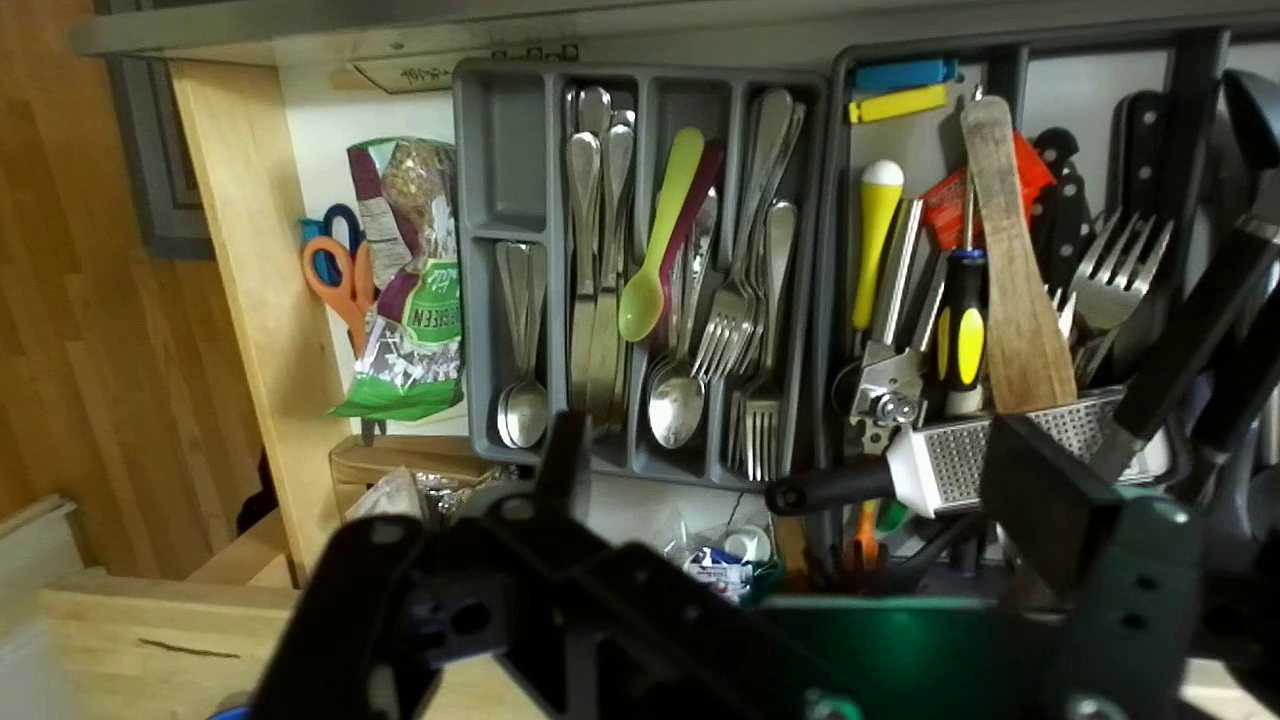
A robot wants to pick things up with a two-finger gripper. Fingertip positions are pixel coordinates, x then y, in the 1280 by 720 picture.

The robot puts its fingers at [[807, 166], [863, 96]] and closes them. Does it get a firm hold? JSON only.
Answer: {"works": false, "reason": "slips"}

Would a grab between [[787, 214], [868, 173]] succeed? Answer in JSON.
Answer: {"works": true}

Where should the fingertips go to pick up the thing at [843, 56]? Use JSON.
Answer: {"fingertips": [[805, 177], [855, 187]]}

